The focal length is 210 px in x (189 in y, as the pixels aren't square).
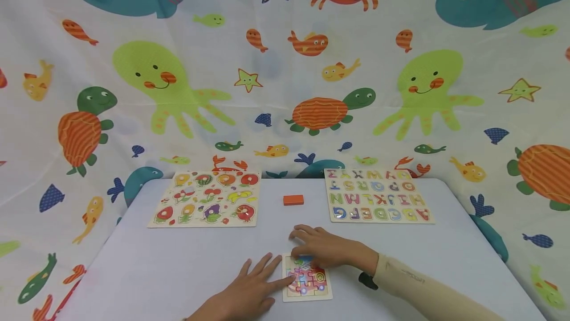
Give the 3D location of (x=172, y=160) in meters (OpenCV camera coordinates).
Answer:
(-0.382, -0.001, 0.677)

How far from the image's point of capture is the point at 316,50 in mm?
433

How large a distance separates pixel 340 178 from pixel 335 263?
13.20 inches

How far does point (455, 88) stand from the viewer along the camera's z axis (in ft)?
1.631

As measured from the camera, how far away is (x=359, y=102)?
0.534m

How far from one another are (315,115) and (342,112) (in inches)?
2.81

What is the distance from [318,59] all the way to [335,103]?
0.129m

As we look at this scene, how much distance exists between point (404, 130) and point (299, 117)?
31.4cm

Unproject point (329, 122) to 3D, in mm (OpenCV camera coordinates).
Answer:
(111, -118, 581)

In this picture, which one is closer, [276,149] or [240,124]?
[240,124]

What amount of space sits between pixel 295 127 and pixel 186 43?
32.3 cm

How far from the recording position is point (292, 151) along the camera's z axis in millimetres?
659

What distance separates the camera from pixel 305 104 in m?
0.534

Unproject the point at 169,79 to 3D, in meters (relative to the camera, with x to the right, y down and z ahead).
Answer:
(-0.271, -0.204, 0.467)

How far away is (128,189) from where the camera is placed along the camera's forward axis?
63.3 cm

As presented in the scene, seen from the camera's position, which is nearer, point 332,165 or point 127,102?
point 127,102

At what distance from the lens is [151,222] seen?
58.2cm

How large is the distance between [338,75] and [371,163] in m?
0.367

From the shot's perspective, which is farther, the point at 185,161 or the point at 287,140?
the point at 185,161

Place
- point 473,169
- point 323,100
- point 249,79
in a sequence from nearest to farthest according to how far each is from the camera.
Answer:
point 249,79 < point 323,100 < point 473,169

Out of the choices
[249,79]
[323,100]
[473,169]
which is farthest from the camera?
[473,169]

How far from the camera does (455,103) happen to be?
52.4cm

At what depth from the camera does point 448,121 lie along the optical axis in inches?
22.12
